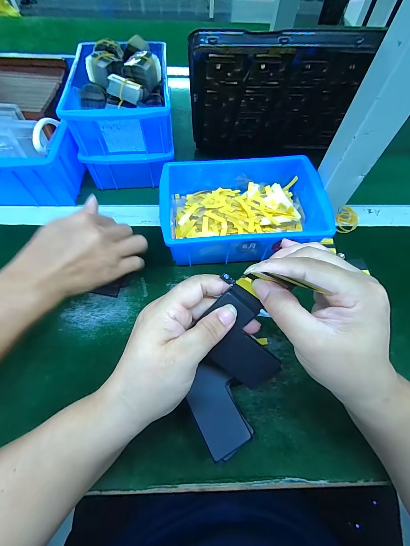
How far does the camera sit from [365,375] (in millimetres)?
149

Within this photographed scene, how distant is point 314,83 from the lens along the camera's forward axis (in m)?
0.281

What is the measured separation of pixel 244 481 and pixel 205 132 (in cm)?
46.4

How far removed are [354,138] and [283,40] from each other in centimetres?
11.3

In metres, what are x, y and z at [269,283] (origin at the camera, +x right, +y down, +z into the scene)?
(0.045, 0.007, 0.175)

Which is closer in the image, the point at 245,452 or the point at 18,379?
the point at 245,452

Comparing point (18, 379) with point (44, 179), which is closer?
point (18, 379)

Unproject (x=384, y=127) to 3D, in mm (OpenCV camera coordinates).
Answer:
(172, -140, 240)

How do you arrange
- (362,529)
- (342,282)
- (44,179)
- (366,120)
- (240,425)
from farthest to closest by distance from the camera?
(362,529) → (44,179) → (366,120) → (240,425) → (342,282)

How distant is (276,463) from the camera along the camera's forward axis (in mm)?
229

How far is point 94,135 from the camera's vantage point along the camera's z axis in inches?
12.56

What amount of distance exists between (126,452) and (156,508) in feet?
0.459

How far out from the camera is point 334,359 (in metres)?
0.149

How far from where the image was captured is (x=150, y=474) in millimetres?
225

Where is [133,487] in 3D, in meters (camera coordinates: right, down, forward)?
(-0.063, 0.189, 0.220)

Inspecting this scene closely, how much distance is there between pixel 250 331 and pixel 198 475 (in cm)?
14.2

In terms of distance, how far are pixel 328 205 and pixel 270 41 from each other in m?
0.172

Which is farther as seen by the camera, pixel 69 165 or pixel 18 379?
pixel 69 165

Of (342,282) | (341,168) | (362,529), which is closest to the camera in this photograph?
(342,282)

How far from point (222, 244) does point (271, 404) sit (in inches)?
7.06

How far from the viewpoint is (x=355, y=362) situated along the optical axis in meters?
0.147

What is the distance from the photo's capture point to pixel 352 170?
289mm

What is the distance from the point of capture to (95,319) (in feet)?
0.966
